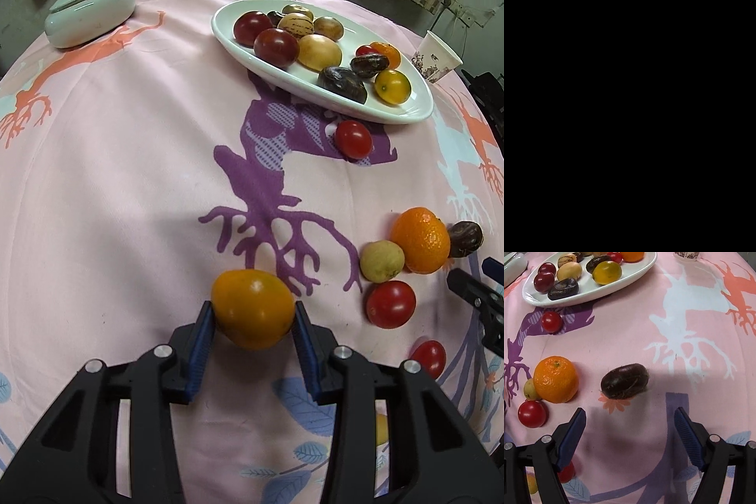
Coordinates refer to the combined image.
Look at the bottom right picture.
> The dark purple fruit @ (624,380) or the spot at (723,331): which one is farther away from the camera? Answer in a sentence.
It's the spot at (723,331).
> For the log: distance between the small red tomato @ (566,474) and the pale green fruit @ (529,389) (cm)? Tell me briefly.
Close to 9.3 cm.
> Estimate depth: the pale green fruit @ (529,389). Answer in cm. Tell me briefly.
Roughly 12.6 cm from the viewpoint.
